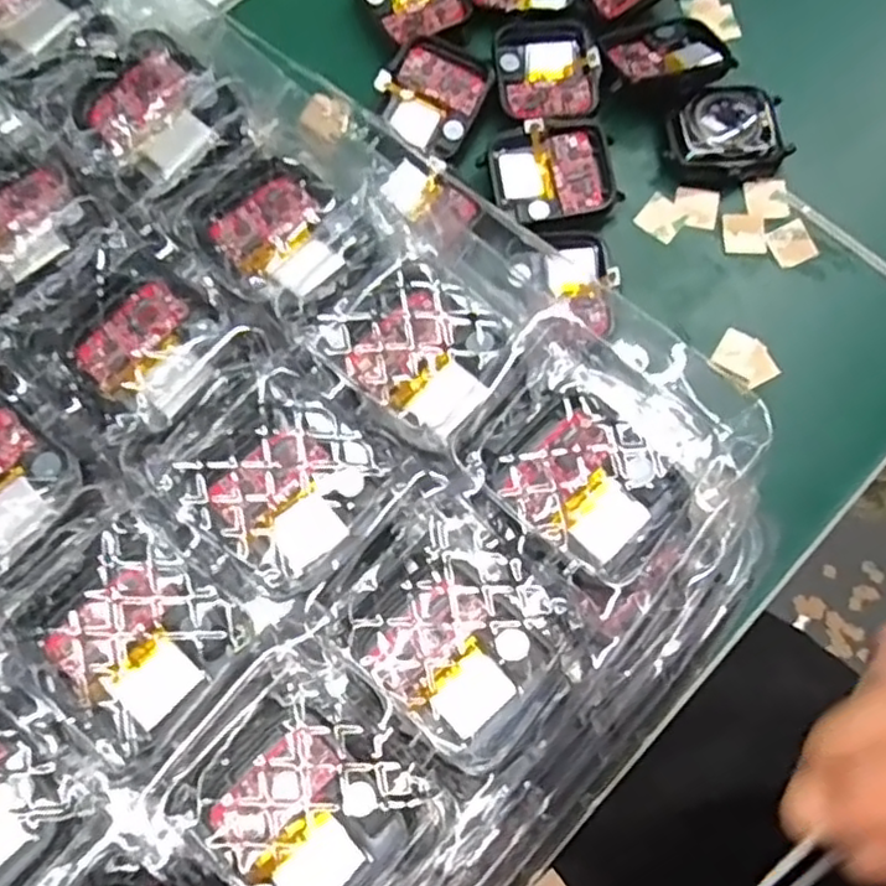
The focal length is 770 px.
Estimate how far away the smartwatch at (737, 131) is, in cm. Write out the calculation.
Endpoints: (664, 146), (795, 146)
Real size ≈ 4.8 cm
Size in pixels = 795 - 664 = 131 px
Distance from the camera = focal length × real size / size in pixels = 770 × 4.8 / 131 = 28.2 cm
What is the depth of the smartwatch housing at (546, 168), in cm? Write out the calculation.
Endpoints: (489, 174), (613, 174)
Real size ≈ 4.4 cm
Size in pixels = 613 - 489 = 124 px
Distance from the camera = focal length × real size / size in pixels = 770 × 4.4 / 124 = 27.3 cm
